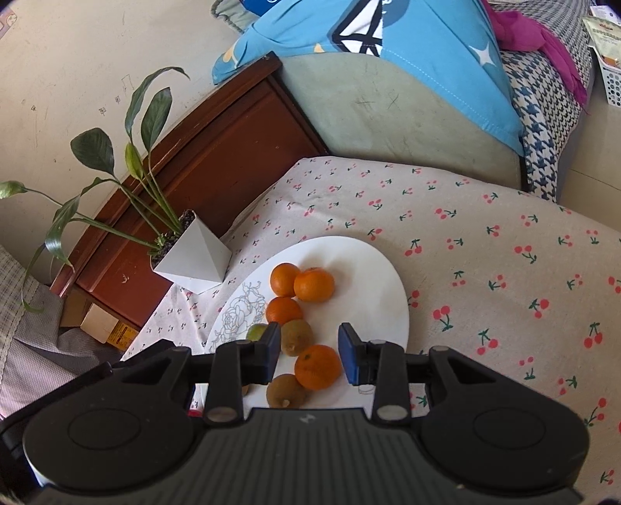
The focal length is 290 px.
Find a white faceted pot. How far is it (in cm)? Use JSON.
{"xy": [197, 262], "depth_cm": 34.4}
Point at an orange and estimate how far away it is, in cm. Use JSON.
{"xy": [318, 367], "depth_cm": 17.6}
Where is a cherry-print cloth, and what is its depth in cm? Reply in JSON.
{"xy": [509, 277], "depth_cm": 15.9}
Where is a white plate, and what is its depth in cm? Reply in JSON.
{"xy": [369, 298], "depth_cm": 21.0}
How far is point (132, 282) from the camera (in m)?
0.39
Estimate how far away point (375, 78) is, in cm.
25.9
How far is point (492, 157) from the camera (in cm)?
23.1
